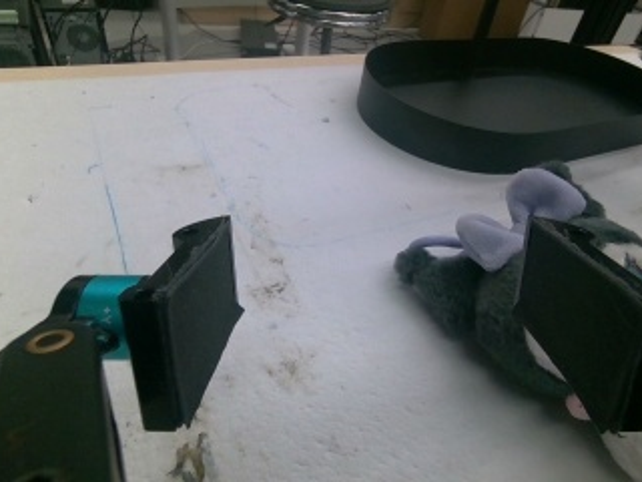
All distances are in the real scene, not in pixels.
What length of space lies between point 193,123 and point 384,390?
207 mm

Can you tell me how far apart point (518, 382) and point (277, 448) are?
0.094 meters

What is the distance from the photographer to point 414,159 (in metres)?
0.279

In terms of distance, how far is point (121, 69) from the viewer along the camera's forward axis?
32.9cm

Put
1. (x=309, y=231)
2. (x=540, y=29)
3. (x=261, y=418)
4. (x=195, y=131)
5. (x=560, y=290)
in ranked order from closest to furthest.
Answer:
(x=560, y=290) < (x=261, y=418) < (x=309, y=231) < (x=195, y=131) < (x=540, y=29)

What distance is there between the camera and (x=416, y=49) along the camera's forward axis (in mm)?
363

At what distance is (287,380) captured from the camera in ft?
0.507

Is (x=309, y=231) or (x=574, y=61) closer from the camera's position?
(x=309, y=231)

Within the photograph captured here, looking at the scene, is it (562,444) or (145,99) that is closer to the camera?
(562,444)

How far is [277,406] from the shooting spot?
147mm

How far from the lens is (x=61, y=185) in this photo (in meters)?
0.220

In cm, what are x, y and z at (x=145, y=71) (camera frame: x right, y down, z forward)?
(-13.1, -12.7, 33.0)

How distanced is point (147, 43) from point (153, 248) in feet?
6.161

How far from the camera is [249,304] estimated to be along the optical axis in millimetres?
178

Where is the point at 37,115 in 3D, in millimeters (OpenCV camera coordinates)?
(-170, -75, 267)

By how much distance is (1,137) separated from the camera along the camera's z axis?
24.5cm

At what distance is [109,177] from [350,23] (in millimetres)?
967
